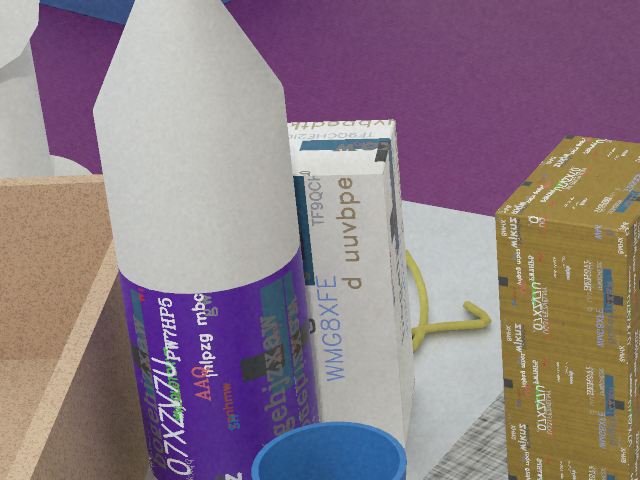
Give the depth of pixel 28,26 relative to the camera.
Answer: 1.10 metres
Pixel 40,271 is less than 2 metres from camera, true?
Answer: Yes
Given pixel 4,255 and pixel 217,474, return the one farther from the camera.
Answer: Pixel 4,255
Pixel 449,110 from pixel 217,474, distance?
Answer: 2.37 metres
